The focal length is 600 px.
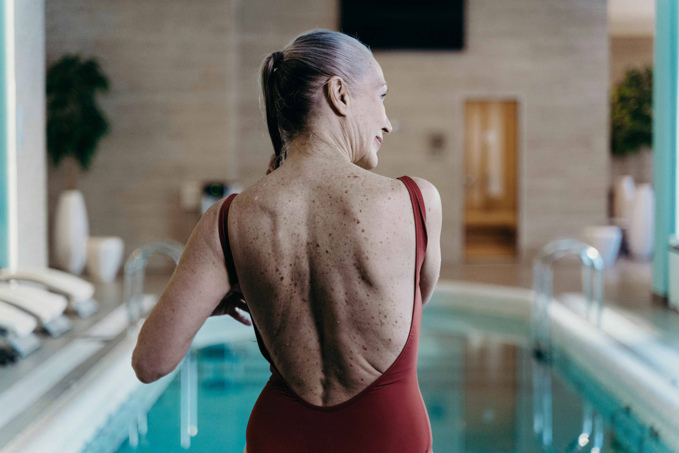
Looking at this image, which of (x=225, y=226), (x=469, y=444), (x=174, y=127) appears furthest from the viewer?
(x=174, y=127)

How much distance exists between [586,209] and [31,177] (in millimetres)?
7281

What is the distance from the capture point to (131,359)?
854 mm

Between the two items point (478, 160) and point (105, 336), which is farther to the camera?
point (478, 160)

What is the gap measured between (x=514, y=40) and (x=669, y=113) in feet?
11.1

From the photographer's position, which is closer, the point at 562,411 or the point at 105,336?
the point at 562,411

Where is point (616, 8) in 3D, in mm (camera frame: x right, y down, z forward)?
(4301, -3383, 9266)

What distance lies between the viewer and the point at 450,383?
3908 mm

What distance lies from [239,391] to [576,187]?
6.63 metres

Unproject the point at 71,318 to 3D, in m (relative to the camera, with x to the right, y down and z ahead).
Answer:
(-2.23, 0.76, 4.98)

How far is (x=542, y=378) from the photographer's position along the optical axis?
401 centimetres

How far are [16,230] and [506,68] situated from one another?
6.67m

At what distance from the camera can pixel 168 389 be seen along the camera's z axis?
12.7 feet

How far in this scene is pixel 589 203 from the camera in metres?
8.79

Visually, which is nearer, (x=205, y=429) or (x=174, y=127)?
(x=205, y=429)

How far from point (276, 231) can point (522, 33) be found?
28.6 feet

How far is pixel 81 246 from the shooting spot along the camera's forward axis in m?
7.54

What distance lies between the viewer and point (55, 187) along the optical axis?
314 inches

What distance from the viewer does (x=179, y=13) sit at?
784 cm

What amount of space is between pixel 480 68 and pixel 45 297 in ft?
21.7

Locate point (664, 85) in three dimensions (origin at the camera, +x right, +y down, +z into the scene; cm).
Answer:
(312, -135, 573)

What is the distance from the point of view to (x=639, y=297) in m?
5.73

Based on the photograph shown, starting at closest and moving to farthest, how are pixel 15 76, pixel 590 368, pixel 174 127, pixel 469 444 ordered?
pixel 469 444 → pixel 590 368 → pixel 15 76 → pixel 174 127
